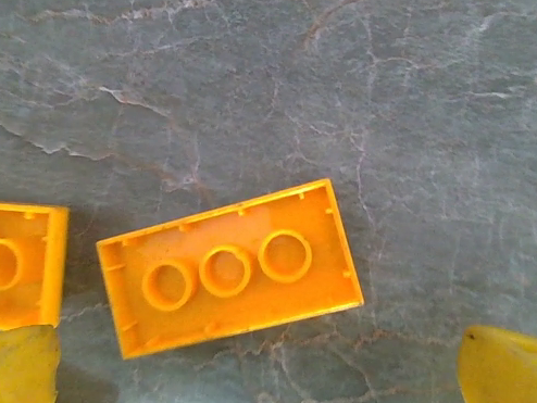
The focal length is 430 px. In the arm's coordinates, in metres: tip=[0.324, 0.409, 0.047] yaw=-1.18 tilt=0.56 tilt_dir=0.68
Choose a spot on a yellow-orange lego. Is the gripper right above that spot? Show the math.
Yellow-orange lego: pixel (264, 261)
Going straight down, the gripper lands at: (268, 331)
Offset right in the picture ≈ 0.000 m
Offset up in the picture ≈ 0.017 m
Picture right, in the arm's axes = (cos(yaw), sin(yaw)) = (cos(-1.18), sin(-1.18)) = (0.381, -0.925)
Picture up, in the arm's axes = (-sin(yaw), cos(yaw)) = (0.925, 0.381)
Move = offset right × picture right + offset up × picture up = 0.000 × (0.381, -0.925) + 0.017 × (0.925, 0.381) = (0.016, 0.006) m
Goal = tip + move = (0.324, 0.409) + (0.016, 0.006) = (0.340, 0.415) m
Distance to move = √(0.016² + 0.006²) = 0.017 m
Lined up (within 0.02 m)? 0.017 < 0.02, so yes
